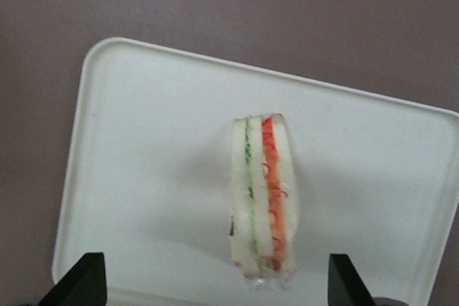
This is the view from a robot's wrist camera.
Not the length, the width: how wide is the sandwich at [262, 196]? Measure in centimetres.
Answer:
It's about 5.6 cm across.
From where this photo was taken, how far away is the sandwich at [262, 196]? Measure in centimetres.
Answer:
Around 30.8 cm.
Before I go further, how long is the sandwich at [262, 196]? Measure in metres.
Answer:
around 0.146 m
